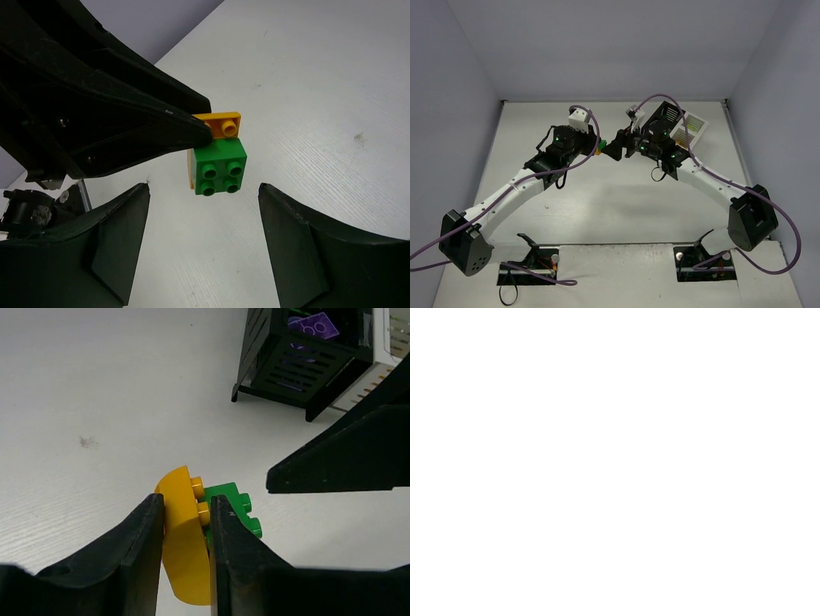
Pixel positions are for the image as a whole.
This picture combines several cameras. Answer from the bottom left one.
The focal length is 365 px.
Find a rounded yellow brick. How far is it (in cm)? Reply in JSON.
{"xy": [182, 549], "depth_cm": 14.3}
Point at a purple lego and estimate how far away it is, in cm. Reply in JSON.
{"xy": [313, 326], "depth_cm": 38.4}
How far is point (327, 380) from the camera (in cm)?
40.0
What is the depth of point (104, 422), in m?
0.407
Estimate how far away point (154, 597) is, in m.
0.113
